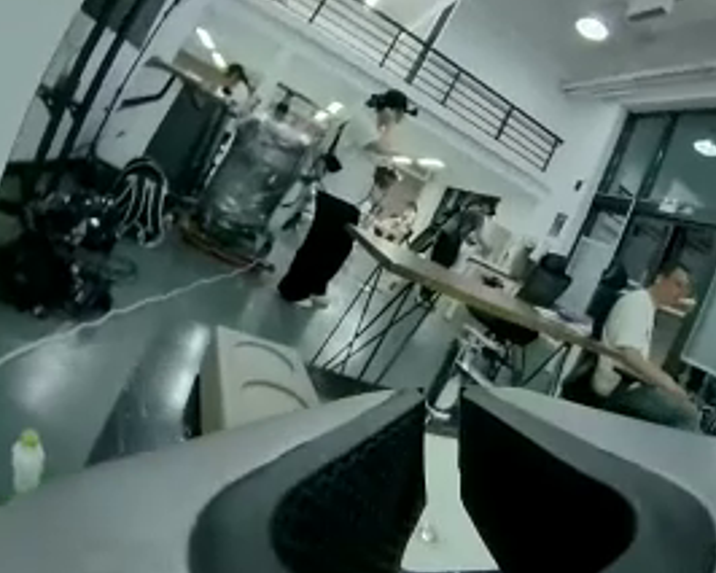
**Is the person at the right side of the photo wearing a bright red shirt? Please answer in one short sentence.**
No, that person is wearing a light-coloured shirt.

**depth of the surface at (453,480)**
0.57 m

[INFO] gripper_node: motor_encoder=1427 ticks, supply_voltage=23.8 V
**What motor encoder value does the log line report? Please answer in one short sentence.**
The log line reports a motor encoder value of 1427 ticks.

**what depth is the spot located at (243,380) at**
0.45 m

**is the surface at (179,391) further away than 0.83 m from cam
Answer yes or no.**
no

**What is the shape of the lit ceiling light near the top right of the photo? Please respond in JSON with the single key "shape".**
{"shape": "round"}

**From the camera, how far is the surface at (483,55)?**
6.05 m

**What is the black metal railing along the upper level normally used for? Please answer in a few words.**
Preventing people from falling

